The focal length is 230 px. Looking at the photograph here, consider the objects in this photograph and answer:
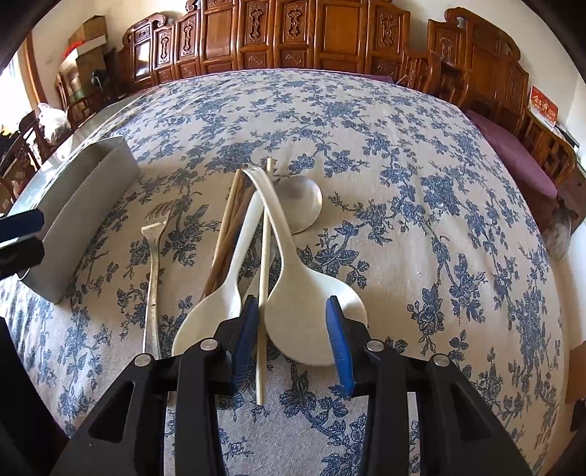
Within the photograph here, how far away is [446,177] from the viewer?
0.212m

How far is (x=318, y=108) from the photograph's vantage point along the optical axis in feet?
0.997

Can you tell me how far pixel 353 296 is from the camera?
12.7 centimetres

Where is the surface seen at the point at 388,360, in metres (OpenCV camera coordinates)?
(0.035, 0.040, 0.068)

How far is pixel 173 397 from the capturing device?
10.0 cm

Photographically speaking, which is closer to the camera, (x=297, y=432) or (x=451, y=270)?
(x=297, y=432)

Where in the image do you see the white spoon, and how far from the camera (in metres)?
[311, 315], 0.125 metres

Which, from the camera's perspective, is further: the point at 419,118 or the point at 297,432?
the point at 419,118

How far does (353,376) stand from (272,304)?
0.233ft

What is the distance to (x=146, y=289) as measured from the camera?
14.4cm

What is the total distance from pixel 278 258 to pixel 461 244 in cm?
16.1

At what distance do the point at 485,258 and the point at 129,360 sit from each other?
0.303 meters

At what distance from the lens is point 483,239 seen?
0.162 meters

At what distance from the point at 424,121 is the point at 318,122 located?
20.6cm

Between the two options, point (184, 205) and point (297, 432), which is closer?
point (297, 432)

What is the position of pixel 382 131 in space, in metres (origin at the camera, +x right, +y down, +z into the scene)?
(0.124, -0.159, 0.263)

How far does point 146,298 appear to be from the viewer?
5.52 inches

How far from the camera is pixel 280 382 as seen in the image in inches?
4.41
